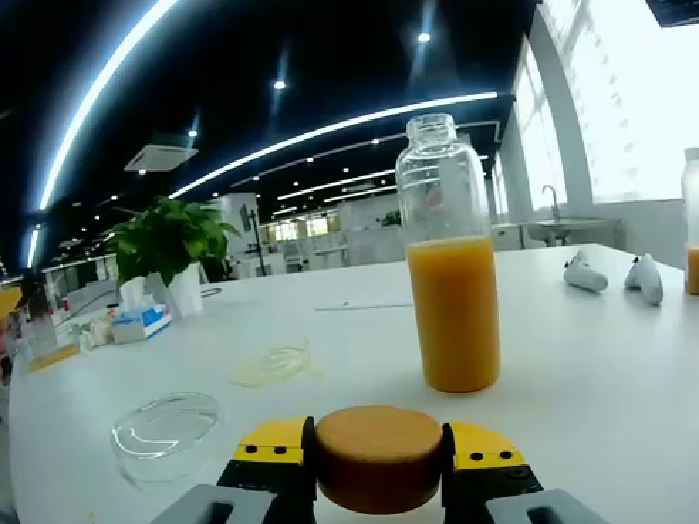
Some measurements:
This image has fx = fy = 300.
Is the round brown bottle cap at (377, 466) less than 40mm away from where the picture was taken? no
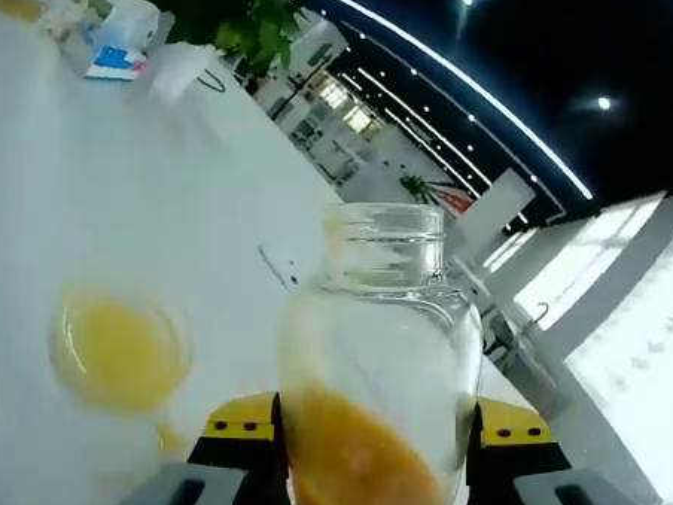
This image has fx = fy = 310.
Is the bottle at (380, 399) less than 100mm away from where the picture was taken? yes
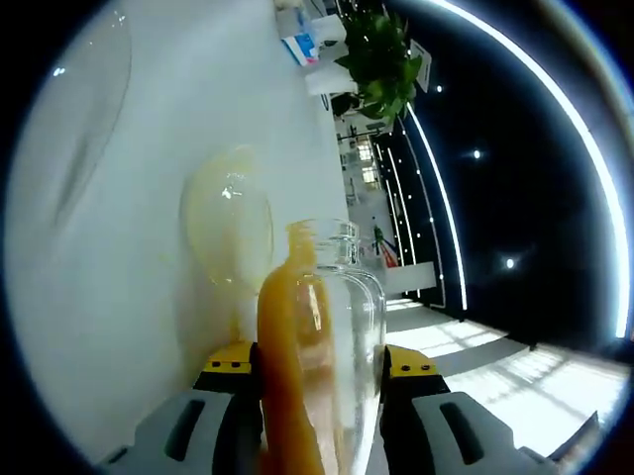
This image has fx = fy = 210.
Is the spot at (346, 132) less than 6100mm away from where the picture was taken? yes
